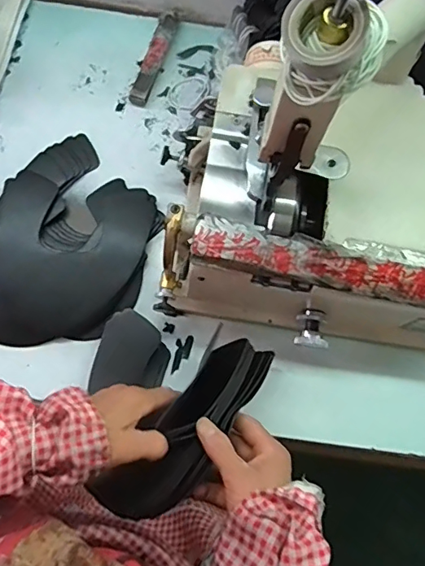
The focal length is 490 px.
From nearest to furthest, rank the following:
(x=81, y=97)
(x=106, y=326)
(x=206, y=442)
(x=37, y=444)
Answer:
1. (x=37, y=444)
2. (x=206, y=442)
3. (x=106, y=326)
4. (x=81, y=97)

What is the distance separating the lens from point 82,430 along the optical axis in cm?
39.3

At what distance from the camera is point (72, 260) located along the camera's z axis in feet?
1.87

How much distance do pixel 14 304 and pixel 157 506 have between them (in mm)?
269

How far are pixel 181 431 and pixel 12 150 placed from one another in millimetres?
405

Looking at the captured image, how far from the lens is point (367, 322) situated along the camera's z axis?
540mm

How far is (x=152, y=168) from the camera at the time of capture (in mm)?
614

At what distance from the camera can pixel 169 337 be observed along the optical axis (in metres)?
0.57

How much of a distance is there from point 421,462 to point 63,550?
39.2cm

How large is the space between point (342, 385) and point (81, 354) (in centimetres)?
29.3

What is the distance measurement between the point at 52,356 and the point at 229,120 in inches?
12.55

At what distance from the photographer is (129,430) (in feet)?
1.36

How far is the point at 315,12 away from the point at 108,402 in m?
0.34

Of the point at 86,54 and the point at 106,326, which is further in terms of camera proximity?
the point at 86,54

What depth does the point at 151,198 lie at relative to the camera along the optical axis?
1.945 feet

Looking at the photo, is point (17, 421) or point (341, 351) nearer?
point (17, 421)

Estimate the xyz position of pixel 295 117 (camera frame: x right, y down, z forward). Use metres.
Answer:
(0.060, -0.119, 0.344)

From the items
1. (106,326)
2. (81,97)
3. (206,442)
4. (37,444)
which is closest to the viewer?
(37,444)

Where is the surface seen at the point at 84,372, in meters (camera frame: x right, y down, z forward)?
(-0.139, 0.095, 0.544)

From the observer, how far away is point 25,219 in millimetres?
568

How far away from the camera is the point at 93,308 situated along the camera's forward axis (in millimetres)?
562

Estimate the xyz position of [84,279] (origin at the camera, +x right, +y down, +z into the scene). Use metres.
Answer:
(-0.147, -0.005, 0.567)

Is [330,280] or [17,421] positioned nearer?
[17,421]
